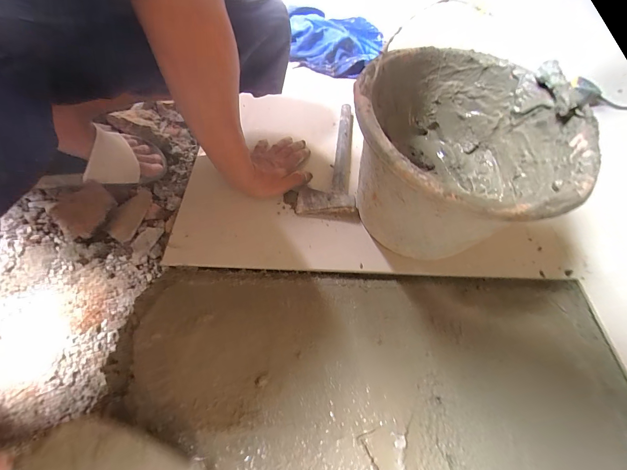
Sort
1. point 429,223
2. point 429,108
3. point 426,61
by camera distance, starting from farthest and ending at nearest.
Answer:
point 429,108, point 426,61, point 429,223

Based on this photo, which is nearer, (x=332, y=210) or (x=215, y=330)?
(x=215, y=330)

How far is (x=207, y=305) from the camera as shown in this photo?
39.8cm

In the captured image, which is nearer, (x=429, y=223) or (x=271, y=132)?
(x=429, y=223)

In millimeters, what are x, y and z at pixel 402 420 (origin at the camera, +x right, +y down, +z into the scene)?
(98, 204, 335)

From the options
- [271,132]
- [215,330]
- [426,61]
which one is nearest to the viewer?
[215,330]

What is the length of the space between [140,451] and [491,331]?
0.42 meters

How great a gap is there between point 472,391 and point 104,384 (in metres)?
0.45

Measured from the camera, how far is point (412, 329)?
1.310 feet

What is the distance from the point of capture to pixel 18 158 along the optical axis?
0.28m

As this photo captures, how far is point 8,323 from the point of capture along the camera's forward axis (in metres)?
0.41

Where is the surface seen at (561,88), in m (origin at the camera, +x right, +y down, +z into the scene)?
(0.287, -0.169, 0.351)

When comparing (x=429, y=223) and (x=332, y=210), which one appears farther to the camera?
(x=332, y=210)

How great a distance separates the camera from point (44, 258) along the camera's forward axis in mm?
463

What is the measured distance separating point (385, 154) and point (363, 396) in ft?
0.88

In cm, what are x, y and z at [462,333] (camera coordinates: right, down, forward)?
(19.5, 12.8, 39.8)

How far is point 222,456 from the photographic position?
0.31 m

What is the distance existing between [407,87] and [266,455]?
501 millimetres

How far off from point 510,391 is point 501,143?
0.33m

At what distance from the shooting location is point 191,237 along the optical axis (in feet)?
1.49

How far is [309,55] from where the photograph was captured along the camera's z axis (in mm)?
698

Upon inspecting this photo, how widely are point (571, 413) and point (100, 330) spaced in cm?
58.9

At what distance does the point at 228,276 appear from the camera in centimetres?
42.7
